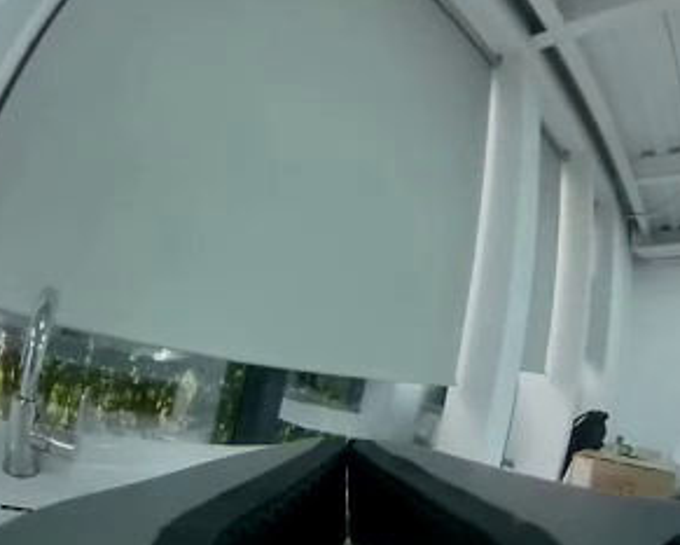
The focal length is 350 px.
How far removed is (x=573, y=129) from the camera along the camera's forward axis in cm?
192.0

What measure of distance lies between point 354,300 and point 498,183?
888 millimetres

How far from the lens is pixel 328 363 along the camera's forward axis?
3.104ft

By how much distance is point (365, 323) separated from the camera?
1.027 meters

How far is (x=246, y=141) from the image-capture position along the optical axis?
2.591 ft

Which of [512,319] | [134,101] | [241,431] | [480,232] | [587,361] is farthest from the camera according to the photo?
[587,361]

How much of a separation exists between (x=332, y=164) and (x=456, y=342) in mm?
829

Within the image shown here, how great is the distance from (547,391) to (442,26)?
2040 millimetres

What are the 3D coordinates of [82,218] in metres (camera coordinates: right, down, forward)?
(-0.487, -0.101, 0.583)

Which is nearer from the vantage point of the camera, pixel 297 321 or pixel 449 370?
pixel 297 321

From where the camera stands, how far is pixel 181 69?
0.682 meters

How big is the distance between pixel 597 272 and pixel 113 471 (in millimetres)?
3204

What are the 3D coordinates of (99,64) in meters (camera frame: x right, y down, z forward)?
(-0.489, -0.421, 0.576)

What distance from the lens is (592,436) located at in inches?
67.12

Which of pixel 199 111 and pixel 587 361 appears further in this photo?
pixel 587 361

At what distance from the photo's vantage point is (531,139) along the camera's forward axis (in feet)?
4.736

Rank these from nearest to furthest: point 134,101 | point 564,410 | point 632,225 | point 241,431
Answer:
point 134,101 < point 241,431 < point 564,410 < point 632,225

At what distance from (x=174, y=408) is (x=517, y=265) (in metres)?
1.317

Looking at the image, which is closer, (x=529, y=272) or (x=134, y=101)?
(x=134, y=101)

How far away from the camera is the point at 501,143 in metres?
1.447

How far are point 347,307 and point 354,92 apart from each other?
0.639 m

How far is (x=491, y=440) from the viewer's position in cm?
121.3

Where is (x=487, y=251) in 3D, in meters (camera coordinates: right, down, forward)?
(0.597, -0.085, 1.375)
